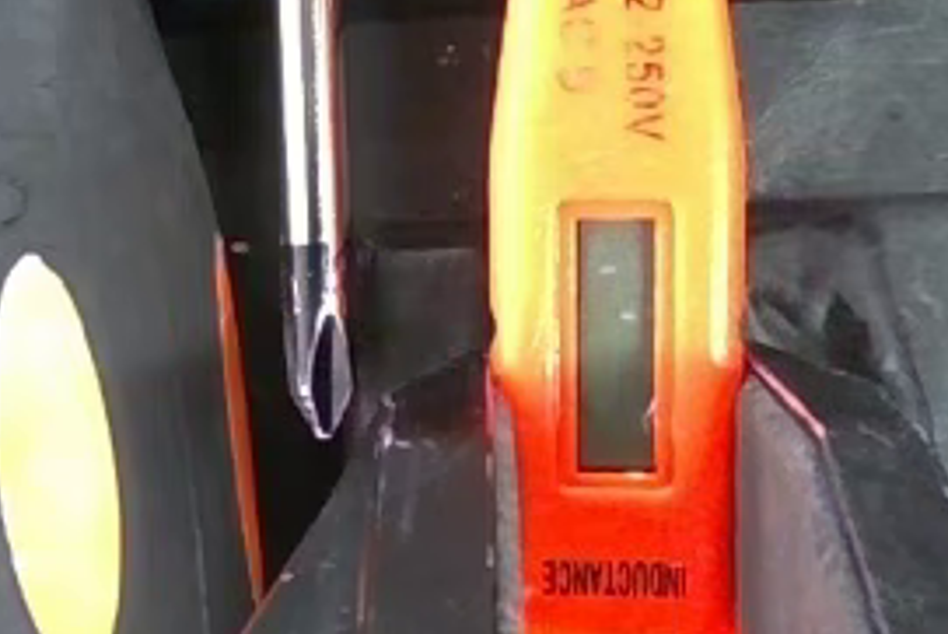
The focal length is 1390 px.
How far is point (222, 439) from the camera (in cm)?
10.3
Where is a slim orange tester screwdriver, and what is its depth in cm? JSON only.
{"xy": [617, 159], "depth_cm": 8.9}
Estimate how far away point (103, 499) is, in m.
0.099
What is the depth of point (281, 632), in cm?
6.8
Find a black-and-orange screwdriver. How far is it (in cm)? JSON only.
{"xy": [78, 355], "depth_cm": 9.8}
